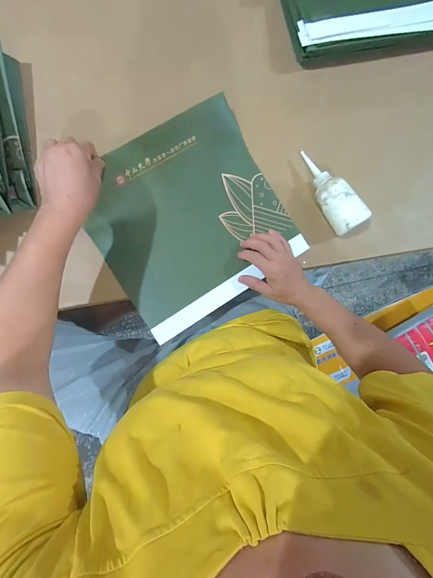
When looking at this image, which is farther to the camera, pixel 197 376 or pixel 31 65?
pixel 31 65

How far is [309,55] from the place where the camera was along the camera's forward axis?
1.584 ft

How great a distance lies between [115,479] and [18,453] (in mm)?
83

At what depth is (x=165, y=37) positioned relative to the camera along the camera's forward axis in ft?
1.627

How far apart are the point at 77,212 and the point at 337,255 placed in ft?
1.479

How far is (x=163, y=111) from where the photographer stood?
0.503 meters

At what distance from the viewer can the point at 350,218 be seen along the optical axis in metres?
0.443

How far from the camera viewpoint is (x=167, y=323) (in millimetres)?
470

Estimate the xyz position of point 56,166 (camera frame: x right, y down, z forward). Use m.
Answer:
(-0.199, -0.152, 0.329)

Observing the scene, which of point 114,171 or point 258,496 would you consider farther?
point 114,171

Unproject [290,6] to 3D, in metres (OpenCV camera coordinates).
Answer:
(0.136, -0.520, 0.486)

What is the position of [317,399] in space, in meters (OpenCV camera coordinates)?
(0.094, 0.102, 0.245)

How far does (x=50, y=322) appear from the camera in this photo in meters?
0.330

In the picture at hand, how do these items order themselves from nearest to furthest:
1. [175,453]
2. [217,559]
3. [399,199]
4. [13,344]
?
1. [217,559]
2. [175,453]
3. [13,344]
4. [399,199]

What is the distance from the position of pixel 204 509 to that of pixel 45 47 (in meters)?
0.719

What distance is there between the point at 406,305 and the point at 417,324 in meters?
0.205

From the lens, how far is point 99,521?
191 mm

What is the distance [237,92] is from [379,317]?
1.033 metres

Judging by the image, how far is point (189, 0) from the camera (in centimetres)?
48.6

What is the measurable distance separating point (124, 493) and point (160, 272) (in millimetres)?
337

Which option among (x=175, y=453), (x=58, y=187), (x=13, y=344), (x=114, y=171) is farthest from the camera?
(x=114, y=171)

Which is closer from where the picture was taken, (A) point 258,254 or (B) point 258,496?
(B) point 258,496

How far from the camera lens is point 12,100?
43.4 centimetres
